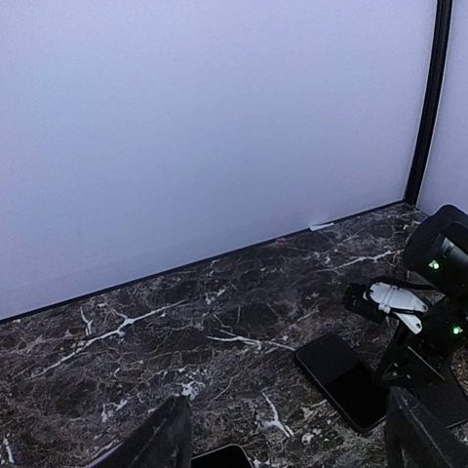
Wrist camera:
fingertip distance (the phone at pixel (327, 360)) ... 36.1 centimeters.
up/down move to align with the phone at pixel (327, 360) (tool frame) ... 24.2 centimeters down.
